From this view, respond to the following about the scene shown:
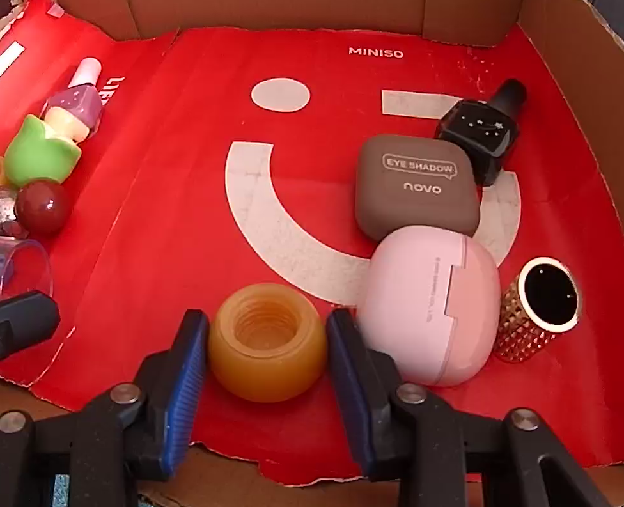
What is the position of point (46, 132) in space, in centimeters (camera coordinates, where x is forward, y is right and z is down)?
(14.4, -12.1, -5.4)

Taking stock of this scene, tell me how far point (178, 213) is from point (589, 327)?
0.561 ft

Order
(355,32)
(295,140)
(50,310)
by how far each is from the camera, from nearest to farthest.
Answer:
(50,310)
(295,140)
(355,32)

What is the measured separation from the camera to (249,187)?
16.2 cm

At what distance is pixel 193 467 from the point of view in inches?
3.44

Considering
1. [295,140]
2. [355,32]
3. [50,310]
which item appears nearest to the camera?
[50,310]

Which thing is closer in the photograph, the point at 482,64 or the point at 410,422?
the point at 410,422

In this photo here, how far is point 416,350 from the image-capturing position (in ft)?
0.35

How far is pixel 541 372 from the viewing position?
0.12m

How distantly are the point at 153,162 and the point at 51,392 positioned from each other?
114 millimetres

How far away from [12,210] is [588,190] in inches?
9.92

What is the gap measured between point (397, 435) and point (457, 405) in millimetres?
52

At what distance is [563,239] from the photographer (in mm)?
143

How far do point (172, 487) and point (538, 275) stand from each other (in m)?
0.12

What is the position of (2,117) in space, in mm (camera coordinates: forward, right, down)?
(178, -192, -83)

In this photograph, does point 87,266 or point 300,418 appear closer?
point 300,418

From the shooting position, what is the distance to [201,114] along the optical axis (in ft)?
0.62

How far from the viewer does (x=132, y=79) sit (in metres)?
0.21

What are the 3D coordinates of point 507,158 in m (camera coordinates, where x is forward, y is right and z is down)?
(0.157, 0.089, -0.040)

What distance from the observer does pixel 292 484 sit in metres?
0.09

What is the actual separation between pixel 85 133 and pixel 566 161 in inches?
9.47

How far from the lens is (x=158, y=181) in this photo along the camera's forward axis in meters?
0.17
